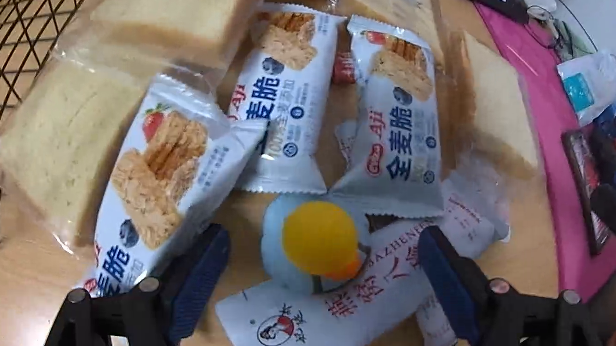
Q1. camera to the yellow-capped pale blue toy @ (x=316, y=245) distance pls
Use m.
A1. The camera is 0.096 metres from the yellow-capped pale blue toy @ (x=316, y=245).

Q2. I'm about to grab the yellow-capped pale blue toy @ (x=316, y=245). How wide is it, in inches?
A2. It's about 1.7 inches across.

